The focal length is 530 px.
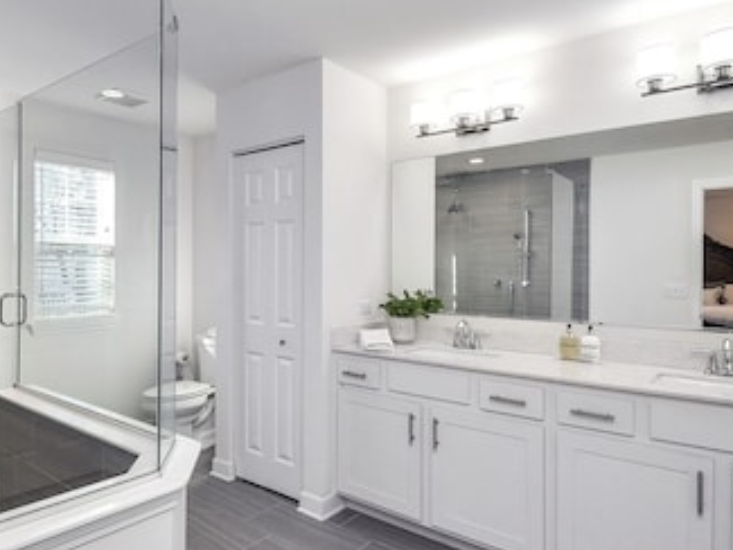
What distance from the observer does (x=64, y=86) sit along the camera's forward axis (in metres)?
2.04

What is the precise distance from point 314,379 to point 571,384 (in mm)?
1252

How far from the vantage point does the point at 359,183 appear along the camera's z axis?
123 inches

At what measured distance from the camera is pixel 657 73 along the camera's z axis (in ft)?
8.28

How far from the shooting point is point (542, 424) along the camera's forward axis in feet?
7.77

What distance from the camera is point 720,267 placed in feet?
8.37

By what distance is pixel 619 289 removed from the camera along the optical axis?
273 cm

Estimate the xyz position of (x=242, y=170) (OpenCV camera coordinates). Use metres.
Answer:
(-0.80, -0.66, 3.22)

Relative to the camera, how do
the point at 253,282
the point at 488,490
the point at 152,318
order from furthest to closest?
the point at 253,282
the point at 488,490
the point at 152,318

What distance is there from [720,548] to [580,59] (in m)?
2.12

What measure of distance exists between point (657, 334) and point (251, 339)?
207cm

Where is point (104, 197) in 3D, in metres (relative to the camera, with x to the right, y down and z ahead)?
(-1.10, -0.33, 2.05)

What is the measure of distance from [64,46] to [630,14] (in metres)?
2.47

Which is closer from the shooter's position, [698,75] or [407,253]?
[698,75]

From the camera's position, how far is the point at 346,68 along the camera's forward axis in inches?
119

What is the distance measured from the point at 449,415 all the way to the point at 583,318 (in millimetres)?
820

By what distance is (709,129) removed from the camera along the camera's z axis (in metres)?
2.57

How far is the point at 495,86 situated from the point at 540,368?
148 cm

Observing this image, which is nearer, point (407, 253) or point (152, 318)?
point (152, 318)

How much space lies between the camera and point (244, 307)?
127 inches

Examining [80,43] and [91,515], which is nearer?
[91,515]

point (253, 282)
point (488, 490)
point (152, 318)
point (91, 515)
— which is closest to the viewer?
point (91, 515)

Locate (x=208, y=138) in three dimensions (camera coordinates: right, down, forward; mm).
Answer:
(-1369, -1162, 4311)
